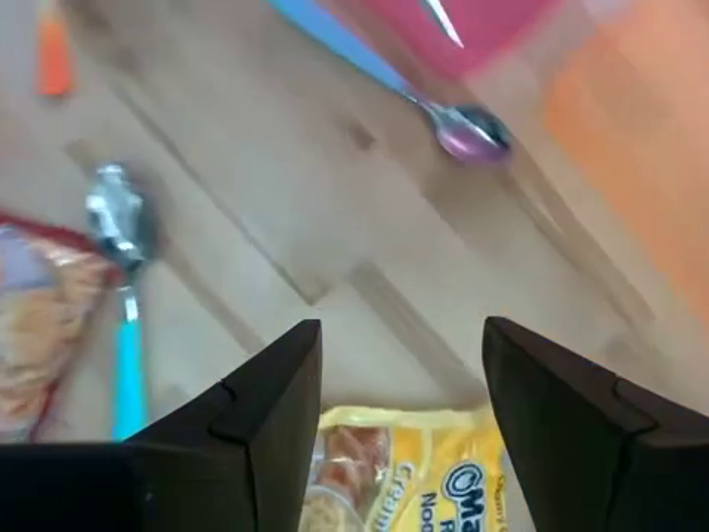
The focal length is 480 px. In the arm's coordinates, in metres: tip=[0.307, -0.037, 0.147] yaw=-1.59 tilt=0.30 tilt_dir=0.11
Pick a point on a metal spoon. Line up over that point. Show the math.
Metal spoon: at (118, 207)
Where the gripper would land: (397, 279)
Offset right in the picture ~ -0.143 m
Offset up in the picture ~ 0.038 m
Picture right, in the arm's axes = (cos(yaw), sin(yaw)) = (cos(-1.59), sin(-1.59)) = (-0.019, -1.000)
Picture up, in the arm's axes = (-sin(yaw), cos(yaw)) = (1.000, -0.019)
Move = offset right * picture right + offset up * picture up = -0.143 * (-0.019, -1.000) + 0.038 * (1.000, -0.019) = (0.041, 0.142) m
New position = tip + move = (0.307, -0.037) + (0.041, 0.142) = (0.348, 0.105) m
Length of the move = sqrt(0.041**2 + 0.142**2) = 0.148 m
Lined up before moving (within 0.02 m)? 0.148 >= 0.02, so no
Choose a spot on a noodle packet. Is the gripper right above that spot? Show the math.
Noodle packet: at (406, 466)
Where the gripper would land: (397, 279)
Offset right in the picture ~ 0.005 m
Offset up in the picture ~ -0.093 m
Picture right, in the arm's axes = (cos(yaw), sin(yaw)) = (cos(-1.59), sin(-1.59)) = (-0.019, -1.000)
Picture up, in the arm's axes = (-sin(yaw), cos(yaw)) = (1.000, -0.019)
Move = offset right * picture right + offset up * picture up = 0.005 * (-0.019, -1.000) + (-0.093) * (1.000, -0.019) = (-0.093, -0.003) m
New position = tip + move = (0.307, -0.037) + (-0.093, -0.003) = (0.214, -0.040) m
Length of the move = sqrt((-0.093)**2 + (-0.003)**2) = 0.093 m
Lined up (within 0.02 m)? 0.093 >= 0.02, so no
